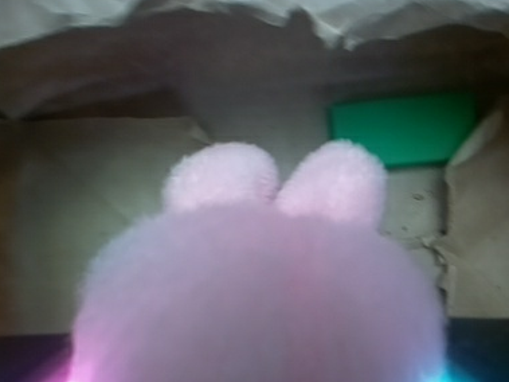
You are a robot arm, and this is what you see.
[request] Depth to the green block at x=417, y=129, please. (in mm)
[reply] About 215 millimetres.
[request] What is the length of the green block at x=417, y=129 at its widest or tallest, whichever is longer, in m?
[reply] About 0.070 metres.
